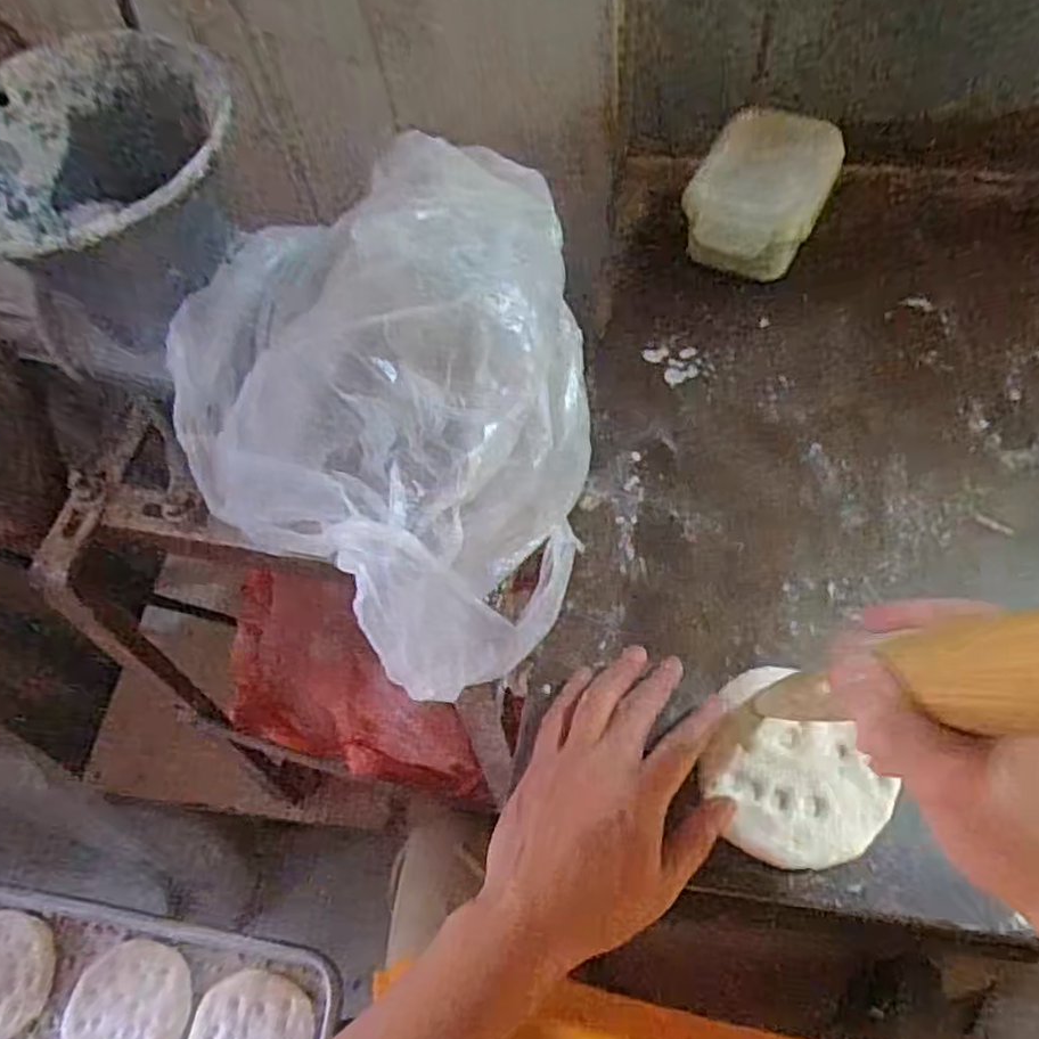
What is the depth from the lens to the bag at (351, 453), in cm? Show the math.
Edge pixels: (412, 131), (415, 700)
Actual span parallel to the image plane ≈ 25.6 cm
Span in pixels = √((415 - 412)² + (700 - 131)²) = 569 px
Focal length ≈ 750 px
Distance from the camera = focal length × actual span / span in pixels = 750 × 25.6 / 569 = 33.7 cm
